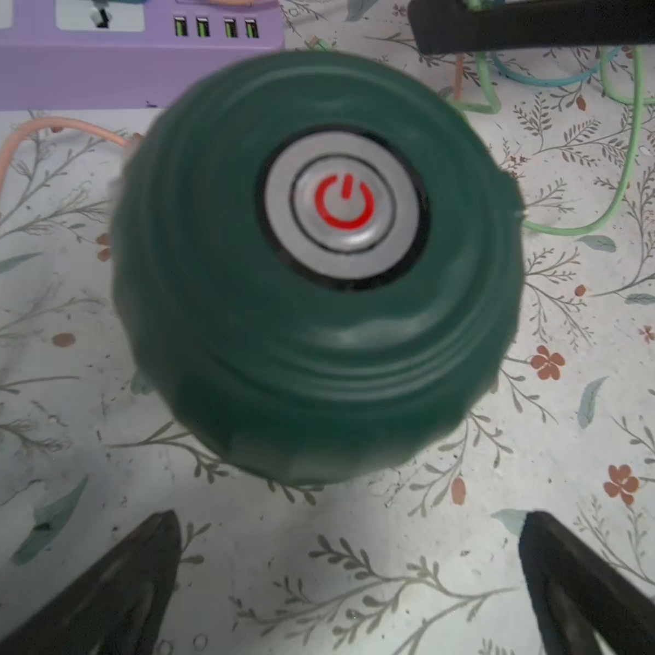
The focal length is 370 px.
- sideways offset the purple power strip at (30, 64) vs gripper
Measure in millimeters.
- left by 133 millimeters
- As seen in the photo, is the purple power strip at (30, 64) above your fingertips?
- yes
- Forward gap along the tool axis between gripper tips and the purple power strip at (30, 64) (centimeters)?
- 11.5 centimeters
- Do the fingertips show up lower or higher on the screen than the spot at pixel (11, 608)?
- higher
